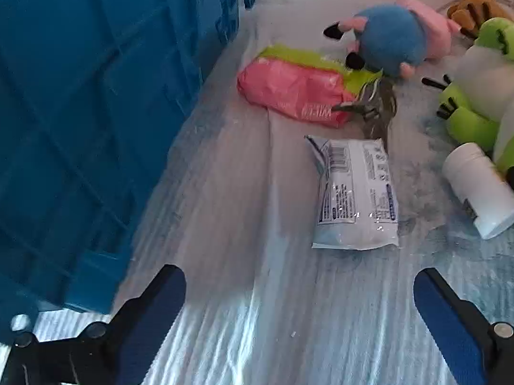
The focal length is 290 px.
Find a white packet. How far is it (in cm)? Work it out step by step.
Location: (357, 196)
Edge pixels: (319, 193), (393, 189)
Apparent size = √((393 − 319)² + (193 − 189)²) = 74 px
True size ≈ 5.8 cm
Distance = focal length × true size / apparent size = 290 × 5.8 / 74 = 22.7 cm
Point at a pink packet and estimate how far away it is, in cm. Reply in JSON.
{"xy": [304, 93], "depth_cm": 28.5}
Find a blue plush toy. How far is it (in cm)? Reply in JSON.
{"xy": [405, 33], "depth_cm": 30.0}
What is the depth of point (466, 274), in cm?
19.3
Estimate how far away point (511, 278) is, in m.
0.185
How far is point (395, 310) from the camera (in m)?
0.184
